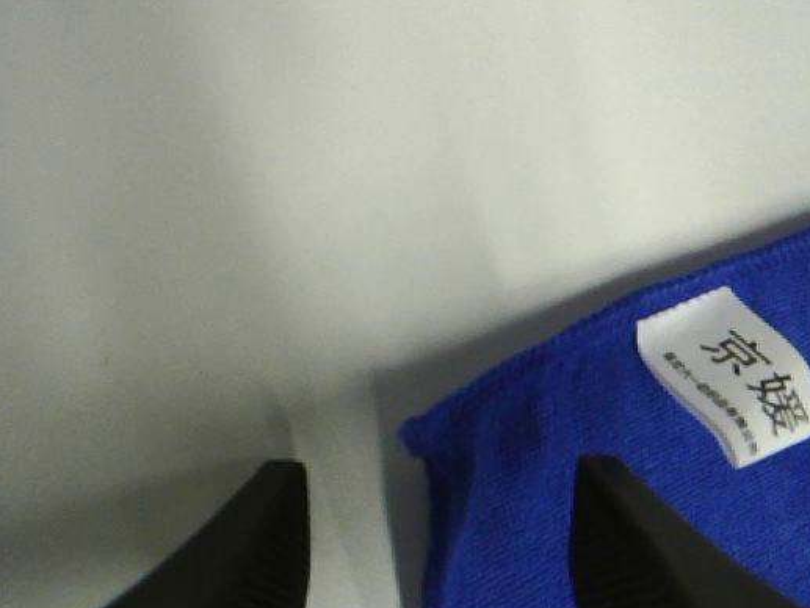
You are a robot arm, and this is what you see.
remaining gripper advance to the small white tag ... 3.6 cm
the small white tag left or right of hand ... right
